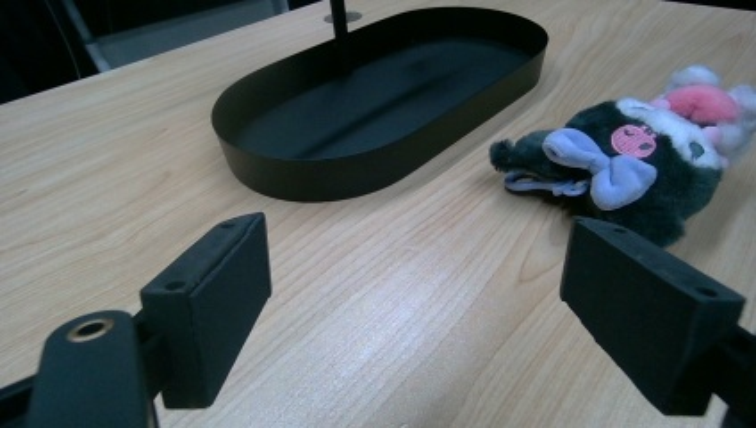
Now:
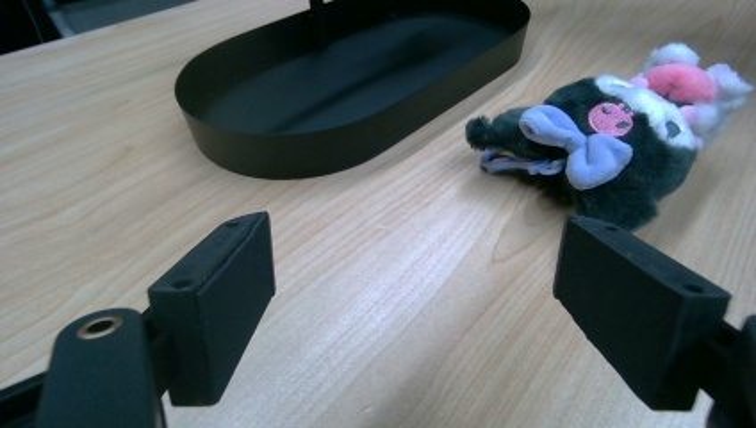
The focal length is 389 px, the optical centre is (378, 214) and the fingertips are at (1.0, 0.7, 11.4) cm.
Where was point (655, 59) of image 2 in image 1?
[675, 81]
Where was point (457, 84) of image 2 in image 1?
[479, 108]
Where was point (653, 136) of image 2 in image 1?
[677, 157]
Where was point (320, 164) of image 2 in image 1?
[347, 187]
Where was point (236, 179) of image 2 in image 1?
[268, 202]
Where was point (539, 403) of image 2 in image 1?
[572, 422]
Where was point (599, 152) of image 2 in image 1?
[623, 173]
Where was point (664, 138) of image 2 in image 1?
[688, 158]
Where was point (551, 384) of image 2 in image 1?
[584, 403]
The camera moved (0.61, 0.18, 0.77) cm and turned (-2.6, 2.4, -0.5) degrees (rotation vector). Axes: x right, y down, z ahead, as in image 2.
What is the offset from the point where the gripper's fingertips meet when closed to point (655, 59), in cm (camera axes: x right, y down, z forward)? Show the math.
In image 1: (675, 81)
Lens distortion: small
Corrected for the turn = (675, 81) rotated by (2.6, -2.4, 0.5) degrees = (656, 68)
Shift in y = 68 - 59 = 9 px, too small to triangulate
Depth by eye: about 20.5 cm
Right of the camera: about 14.8 cm
Down from the camera: about -8.3 cm
From the fingertips = (right, down, depth) - fingertips = (14.8, -8.3, 20.5) - (1.0, 0.7, 11.4) = (13.8, -9.0, 9.1) cm
Is that point where the fingertips would close? no
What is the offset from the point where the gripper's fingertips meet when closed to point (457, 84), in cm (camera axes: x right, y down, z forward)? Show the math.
In image 1: (479, 108)
Lens distortion: small
Corrected for the turn = (479, 108) rotated by (2.6, -2.4, 0.5) degrees = (464, 91)
Shift in x = 464 - 457 = 7 px, too small to triangulate
Depth by eye: about 25.9 cm
Right of the camera = (x - centre x) * depth / focal length = (457 - 378) * 25.9 / 389 = 5.3 cm
Down from the camera = (y - centre y) * depth / focal length = (84 - 214) * 25.9 / 389 = -8.7 cm
From the fingertips = (right, down, depth) - fingertips = (5.3, -8.7, 25.9) - (1.0, 0.7, 11.4) = (4.3, -9.4, 14.5) cm
Is that point where the fingertips would close? no
